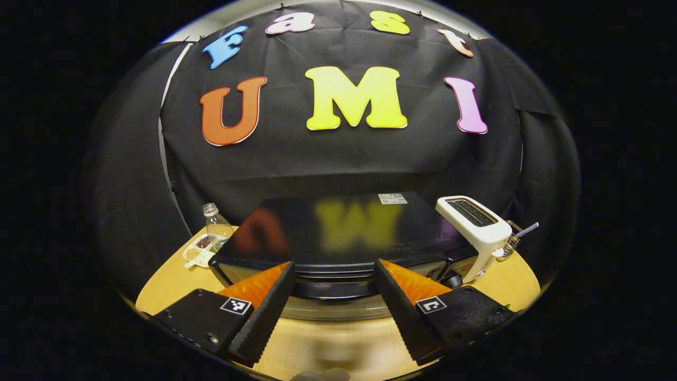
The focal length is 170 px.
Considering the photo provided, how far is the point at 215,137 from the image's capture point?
465mm

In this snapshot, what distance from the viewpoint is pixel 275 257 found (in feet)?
0.506

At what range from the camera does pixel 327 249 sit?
0.545 feet

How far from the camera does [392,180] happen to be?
0.518 metres

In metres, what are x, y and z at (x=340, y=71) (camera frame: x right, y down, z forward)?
(0.013, -0.472, 0.430)

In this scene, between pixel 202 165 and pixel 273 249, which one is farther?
pixel 202 165

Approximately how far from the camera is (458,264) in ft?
0.429

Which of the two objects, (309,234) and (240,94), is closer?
(309,234)

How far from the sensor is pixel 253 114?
461 mm

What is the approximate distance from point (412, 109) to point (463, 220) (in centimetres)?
43.8

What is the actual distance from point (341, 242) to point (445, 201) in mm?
280

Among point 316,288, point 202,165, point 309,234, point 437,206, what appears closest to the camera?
point 316,288

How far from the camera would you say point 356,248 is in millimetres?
166

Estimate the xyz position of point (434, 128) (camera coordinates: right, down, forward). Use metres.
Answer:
(0.333, -0.255, 0.466)

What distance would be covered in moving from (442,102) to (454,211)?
0.472 metres

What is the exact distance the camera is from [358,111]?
1.547ft

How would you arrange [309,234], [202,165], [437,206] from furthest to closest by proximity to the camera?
[202,165] → [437,206] → [309,234]

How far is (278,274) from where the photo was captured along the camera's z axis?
0.115 m

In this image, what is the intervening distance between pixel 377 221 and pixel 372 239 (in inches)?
1.60

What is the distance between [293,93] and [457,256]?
24.17 inches

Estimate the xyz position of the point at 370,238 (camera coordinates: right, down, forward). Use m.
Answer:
(0.037, 0.056, 0.180)

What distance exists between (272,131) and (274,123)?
33mm

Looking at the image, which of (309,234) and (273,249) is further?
(309,234)
